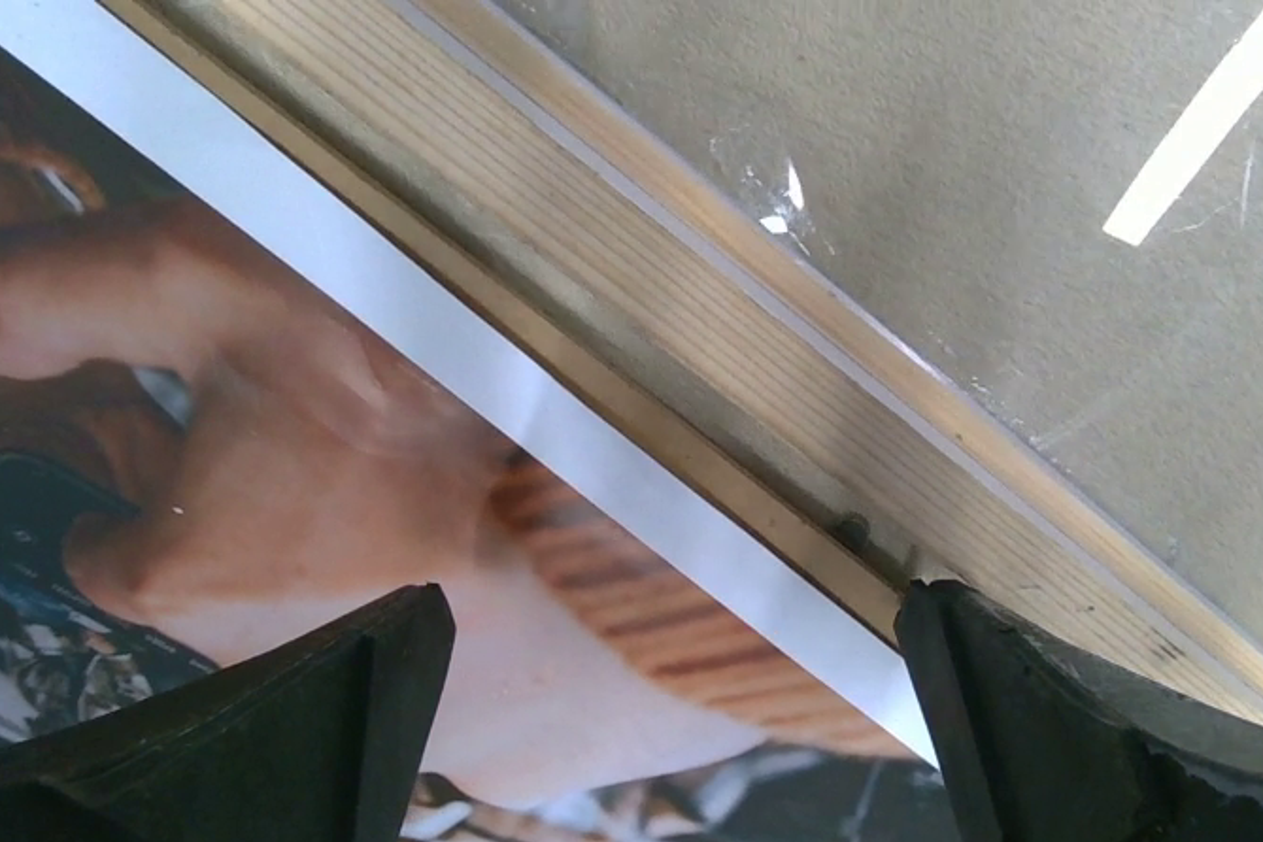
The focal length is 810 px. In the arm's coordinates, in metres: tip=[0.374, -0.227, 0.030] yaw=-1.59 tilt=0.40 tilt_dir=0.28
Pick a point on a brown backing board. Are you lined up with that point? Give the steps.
Brown backing board: pixel (382, 99)
Spot straight below the gripper: (695, 557)
Error right in the image: about -0.049 m
Error up in the image: about 0.082 m
Image right, in the arm's axes = (cos(yaw), sin(yaw)) = (cos(-1.59), sin(-1.59)) = (-0.019, -1.000)
Image up, in the arm's axes = (-sin(yaw), cos(yaw)) = (1.000, -0.019)
Move = error right * image right + error up * image up = -0.049 * (-0.019, -1.000) + 0.082 * (1.000, -0.019) = (0.083, 0.047) m
Target = tip + move = (0.374, -0.227) + (0.083, 0.047) = (0.457, -0.180) m
Distance to move = sqrt(0.083^2 + 0.047^2) = 0.095 m
Lined up (within 0.02 m)? 0.095 >= 0.02, so no
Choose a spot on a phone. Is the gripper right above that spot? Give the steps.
Phone: pixel (44, 661)
Spot straight below the gripper: (695, 557)
Error right in the image: about -0.158 m
Error up in the image: about -0.042 m
Image right, in the arm's axes = (cos(yaw), sin(yaw)) = (cos(-1.59), sin(-1.59)) = (-0.019, -1.000)
Image up, in the arm's axes = (-sin(yaw), cos(yaw)) = (1.000, -0.019)
Move = error right * image right + error up * image up = -0.158 * (-0.019, -1.000) + (-0.042) * (1.000, -0.019) = (-0.039, 0.159) m
Target = tip + move = (0.374, -0.227) + (-0.039, 0.159) = (0.335, -0.068) m
Distance to move = sqrt((-0.039)^2 + 0.159^2) = 0.164 m
Lined up (within 0.02 m)? 0.164 >= 0.02, so no
